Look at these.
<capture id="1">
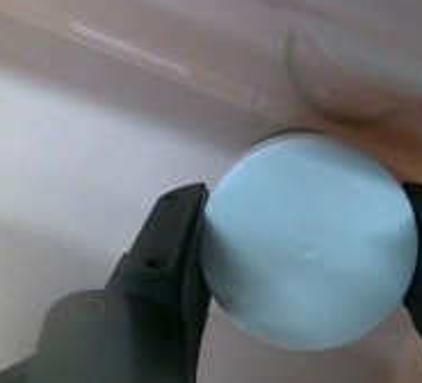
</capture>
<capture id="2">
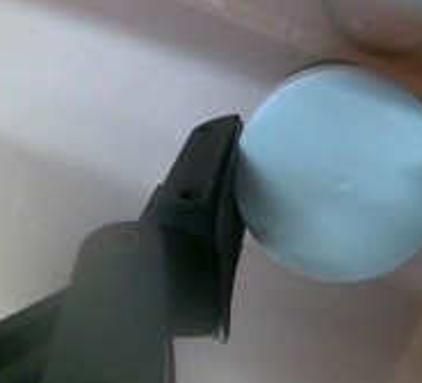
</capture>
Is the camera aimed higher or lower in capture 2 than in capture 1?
lower
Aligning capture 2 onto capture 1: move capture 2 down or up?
down
